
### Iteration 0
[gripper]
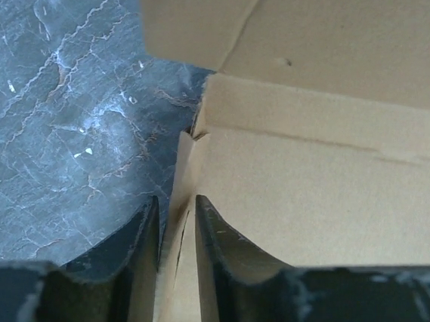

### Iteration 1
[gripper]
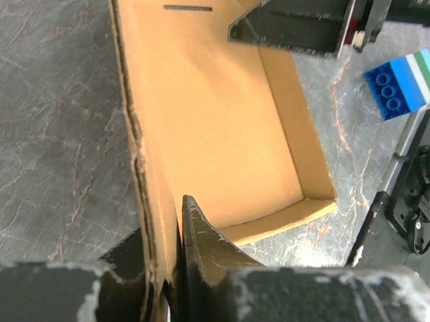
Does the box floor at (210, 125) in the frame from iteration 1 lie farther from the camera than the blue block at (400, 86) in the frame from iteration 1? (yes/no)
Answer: no
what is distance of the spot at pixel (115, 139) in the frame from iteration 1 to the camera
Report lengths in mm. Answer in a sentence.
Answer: The distance from the camera to the spot at pixel (115, 139) in the frame from iteration 1 is 231 mm.

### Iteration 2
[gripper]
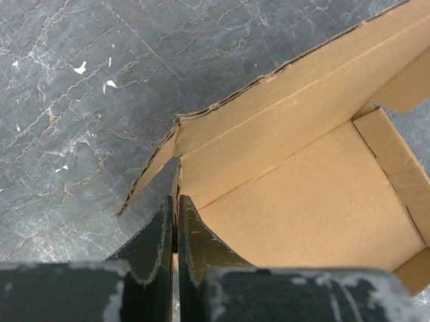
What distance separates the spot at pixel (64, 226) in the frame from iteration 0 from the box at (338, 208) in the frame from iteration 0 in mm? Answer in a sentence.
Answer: In the real scene, the spot at pixel (64, 226) in the frame from iteration 0 and the box at (338, 208) in the frame from iteration 0 are separated by 136 mm, point to point.
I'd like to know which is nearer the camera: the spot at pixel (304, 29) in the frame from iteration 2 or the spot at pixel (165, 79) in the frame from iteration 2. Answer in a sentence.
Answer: Between the spot at pixel (304, 29) in the frame from iteration 2 and the spot at pixel (165, 79) in the frame from iteration 2, the lens is nearest to the spot at pixel (165, 79) in the frame from iteration 2.
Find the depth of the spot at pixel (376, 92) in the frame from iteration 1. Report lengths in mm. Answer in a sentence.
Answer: From the lens, the spot at pixel (376, 92) in the frame from iteration 1 is about 417 mm away.
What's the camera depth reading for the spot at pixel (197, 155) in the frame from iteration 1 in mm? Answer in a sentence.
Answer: In camera coordinates, the spot at pixel (197, 155) in the frame from iteration 1 has a depth of 250 mm.
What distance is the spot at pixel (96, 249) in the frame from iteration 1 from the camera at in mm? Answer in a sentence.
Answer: From the look of it, the spot at pixel (96, 249) in the frame from iteration 1 is 208 mm from the camera.
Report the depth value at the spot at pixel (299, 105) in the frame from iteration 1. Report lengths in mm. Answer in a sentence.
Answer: The depth of the spot at pixel (299, 105) in the frame from iteration 1 is 294 mm.
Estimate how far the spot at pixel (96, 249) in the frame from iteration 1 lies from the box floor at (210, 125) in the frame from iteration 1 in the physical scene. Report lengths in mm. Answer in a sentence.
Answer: The box floor at (210, 125) in the frame from iteration 1 and the spot at pixel (96, 249) in the frame from iteration 1 are 127 mm apart.
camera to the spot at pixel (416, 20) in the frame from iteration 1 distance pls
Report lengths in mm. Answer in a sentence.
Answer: The spot at pixel (416, 20) in the frame from iteration 1 has a depth from the camera of 242 mm.
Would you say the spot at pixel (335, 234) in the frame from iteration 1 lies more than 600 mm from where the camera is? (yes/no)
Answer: no
